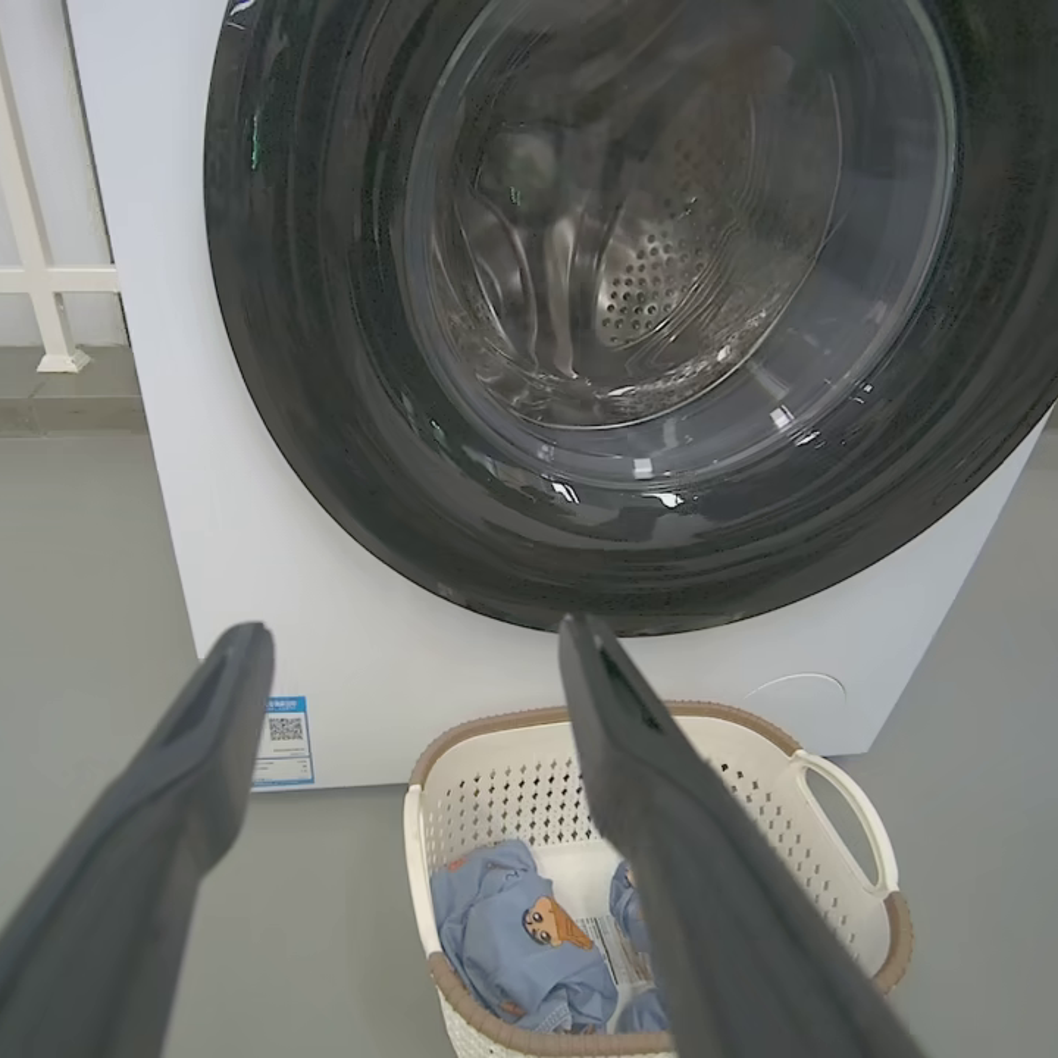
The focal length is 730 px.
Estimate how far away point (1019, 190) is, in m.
0.355
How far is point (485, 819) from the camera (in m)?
0.545
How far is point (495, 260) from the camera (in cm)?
42.6
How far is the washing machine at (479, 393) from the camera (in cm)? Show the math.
True size: about 50.6 cm
Edges: (143, 393), (1057, 393)
Apparent size = 1057 - 143 = 914 px
Distance = focal length * true size / apparent size = 730 * 50.6 / 914 = 40.4 cm
